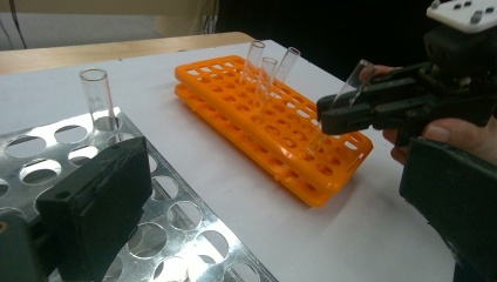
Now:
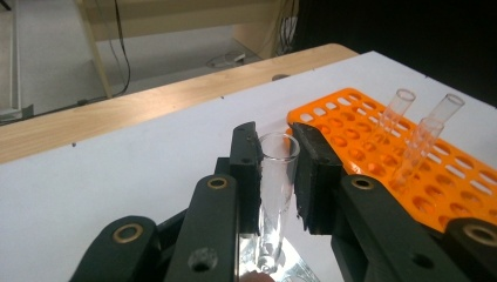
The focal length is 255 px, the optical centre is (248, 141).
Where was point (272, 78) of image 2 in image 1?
[176, 51]
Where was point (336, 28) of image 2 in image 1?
[253, 28]
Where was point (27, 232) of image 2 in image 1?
out of view
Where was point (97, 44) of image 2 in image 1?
out of view
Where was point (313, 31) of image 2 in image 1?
[232, 29]
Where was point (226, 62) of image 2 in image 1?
hidden
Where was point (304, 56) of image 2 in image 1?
[210, 38]
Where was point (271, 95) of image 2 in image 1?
[170, 62]
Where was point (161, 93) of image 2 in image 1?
[52, 53]
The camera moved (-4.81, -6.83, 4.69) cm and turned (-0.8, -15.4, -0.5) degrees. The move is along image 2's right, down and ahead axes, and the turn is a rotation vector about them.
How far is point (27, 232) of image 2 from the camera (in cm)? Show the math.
Same point in image 1: out of view, so can't triangulate
Estimated depth ≈ 21.3 cm
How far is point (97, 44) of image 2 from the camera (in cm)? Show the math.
Same point in image 1: out of view, so can't triangulate
Estimated depth ≈ 130.4 cm
